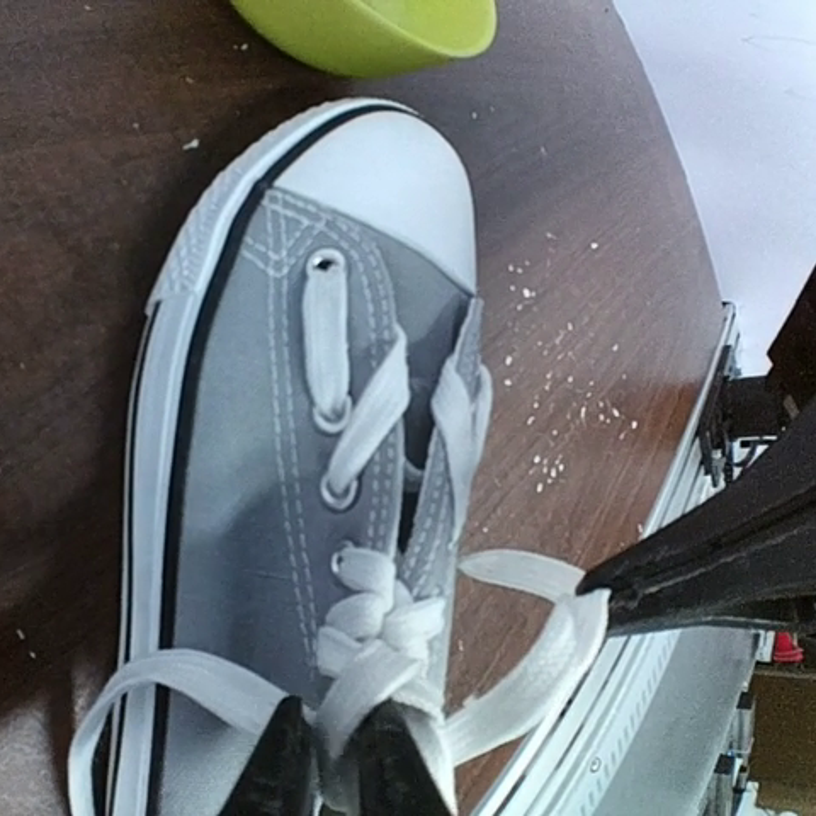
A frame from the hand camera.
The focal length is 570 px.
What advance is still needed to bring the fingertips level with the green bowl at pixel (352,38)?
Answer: approx. 10.8 centimetres
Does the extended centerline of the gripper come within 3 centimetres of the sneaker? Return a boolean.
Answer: false
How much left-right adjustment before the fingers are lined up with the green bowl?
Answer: right by 0.4 centimetres
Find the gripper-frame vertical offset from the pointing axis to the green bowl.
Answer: up by 13.1 centimetres
